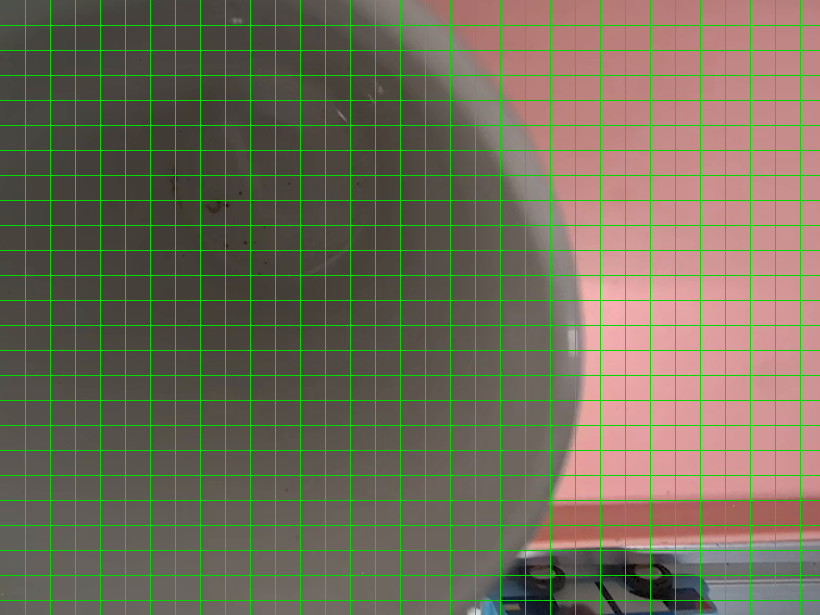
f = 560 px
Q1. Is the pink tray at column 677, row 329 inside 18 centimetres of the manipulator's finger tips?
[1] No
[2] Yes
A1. [2]

